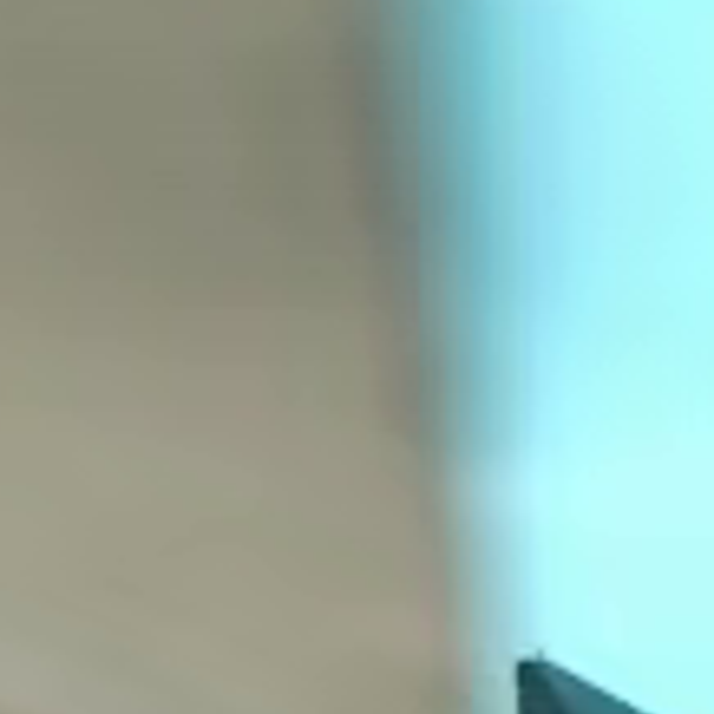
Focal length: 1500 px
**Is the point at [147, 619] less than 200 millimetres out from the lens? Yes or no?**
no

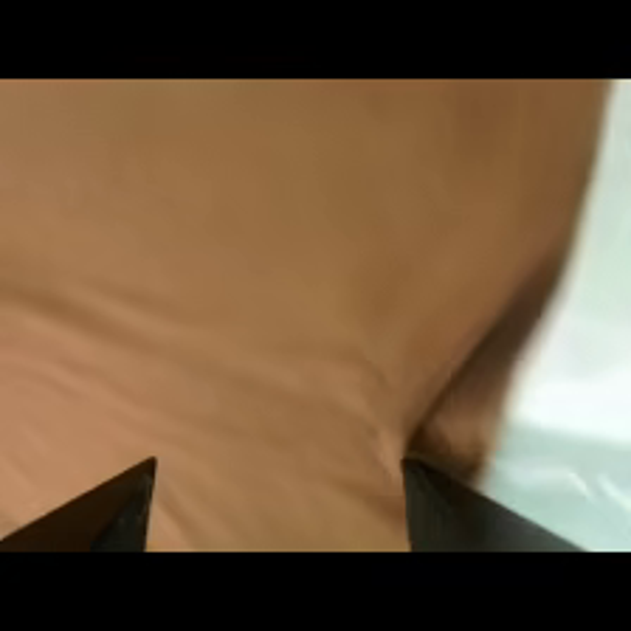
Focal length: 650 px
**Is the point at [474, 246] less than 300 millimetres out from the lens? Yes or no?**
yes

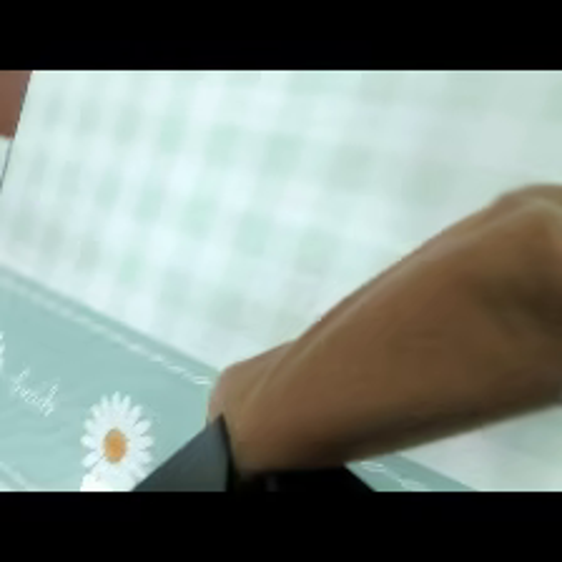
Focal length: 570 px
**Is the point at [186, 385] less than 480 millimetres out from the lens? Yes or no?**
no

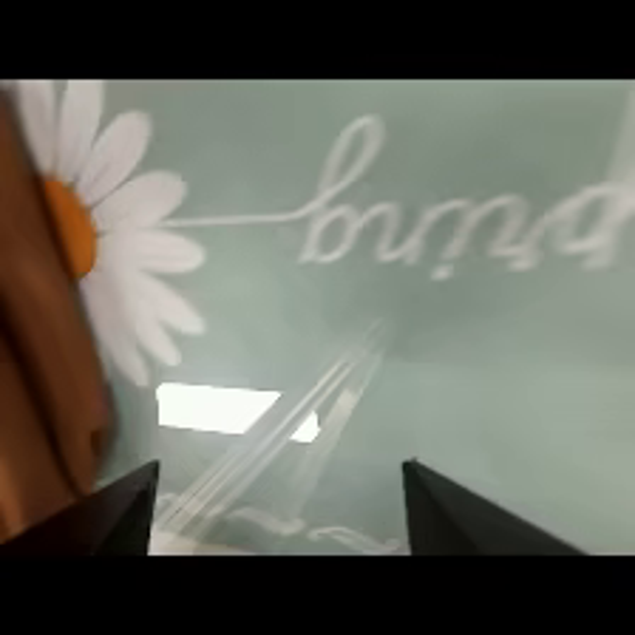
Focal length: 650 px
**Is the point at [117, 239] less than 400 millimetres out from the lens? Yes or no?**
yes

